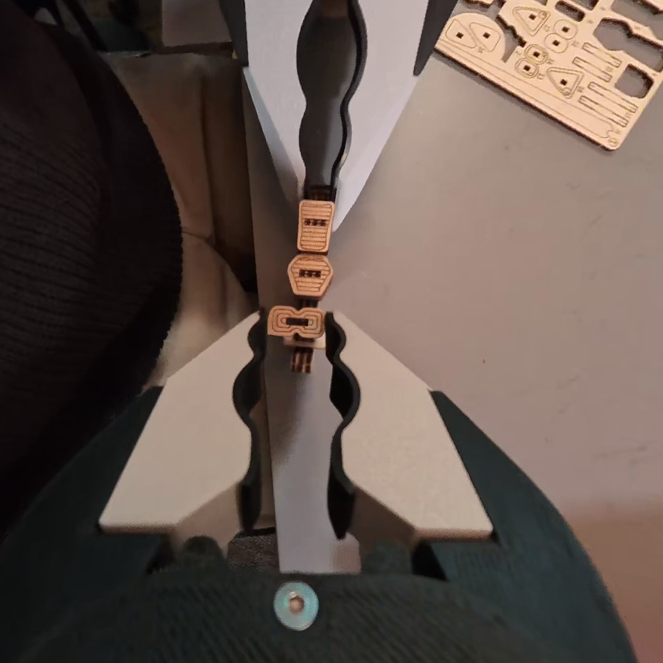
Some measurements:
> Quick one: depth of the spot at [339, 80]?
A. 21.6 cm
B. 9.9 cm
A.
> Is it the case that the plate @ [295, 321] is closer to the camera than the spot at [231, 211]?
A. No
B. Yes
B.
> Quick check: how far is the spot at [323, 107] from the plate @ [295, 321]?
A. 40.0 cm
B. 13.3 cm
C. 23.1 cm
B.
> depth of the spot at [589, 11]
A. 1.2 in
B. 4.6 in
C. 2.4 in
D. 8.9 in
D.
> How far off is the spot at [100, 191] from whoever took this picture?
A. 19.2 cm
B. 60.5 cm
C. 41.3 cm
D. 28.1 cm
A.
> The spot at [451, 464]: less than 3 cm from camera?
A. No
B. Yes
A.
